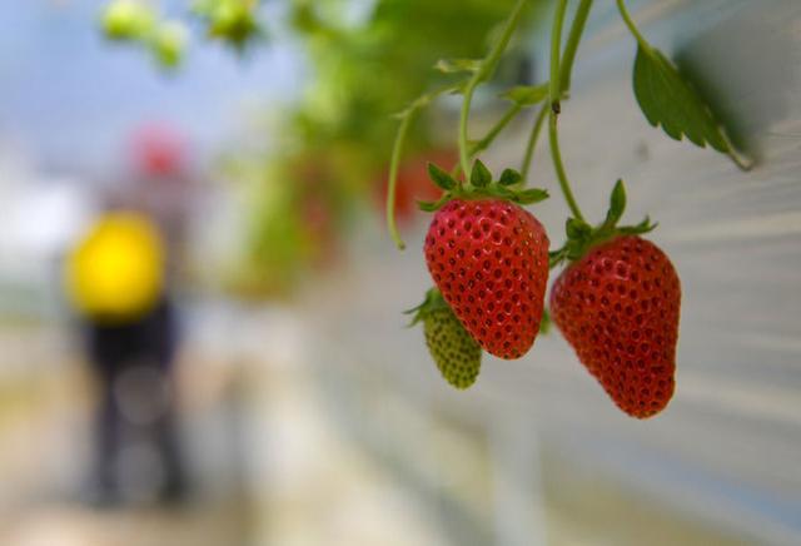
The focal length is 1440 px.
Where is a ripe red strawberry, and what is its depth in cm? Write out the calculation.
Pixel: (623, 321)
Endpoints: (605, 243), (645, 417)
Apparent size = sqrt((645 - 605)^2 + (417 - 243)^2) = 179 px
True size: about 4.5 cm
Distance = focal length * true size / apparent size = 1440 * 4.5 / 179 = 36.2 cm
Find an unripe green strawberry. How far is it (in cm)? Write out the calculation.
Pixel: (448, 341)
Endpoints: (426, 294), (469, 385)
Apparent size = sqrt((469 - 426)^2 + (385 - 294)^2) = 101 px
True size: about 2.6 cm
Distance = focal length * true size / apparent size = 1440 * 2.6 / 101 = 37.1 cm
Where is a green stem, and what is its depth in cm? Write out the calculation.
Pixel: (394, 178)
Endpoints: (398, 248), (406, 113)
Apparent size = sqrt((406 - 398)^2 + (248 - 113)^2) = 135 px
True size: about 3.6 cm
Distance = focal length * true size / apparent size = 1440 * 3.6 / 135 = 38.4 cm
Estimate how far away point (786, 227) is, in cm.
39.4
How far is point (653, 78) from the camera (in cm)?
37.7
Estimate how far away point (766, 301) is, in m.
0.413
